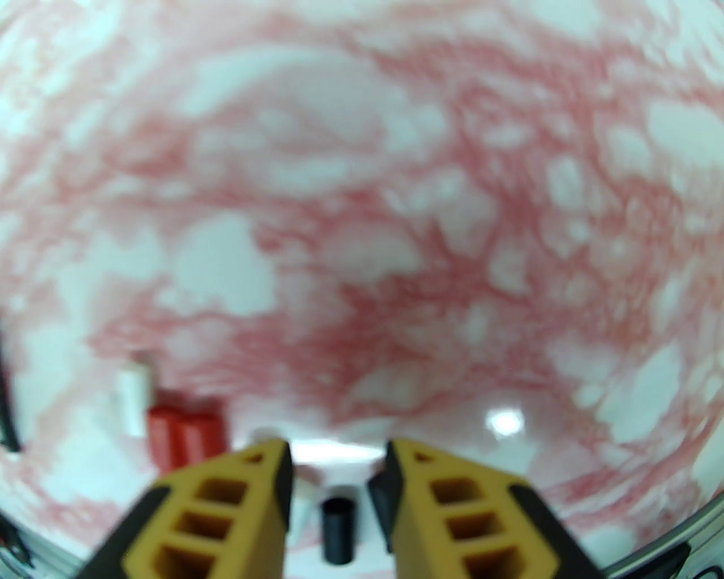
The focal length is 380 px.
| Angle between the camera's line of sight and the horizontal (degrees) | 83 |
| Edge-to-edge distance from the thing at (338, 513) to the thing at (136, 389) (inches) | 3.2 |
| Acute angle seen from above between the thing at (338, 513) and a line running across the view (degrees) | 89 |
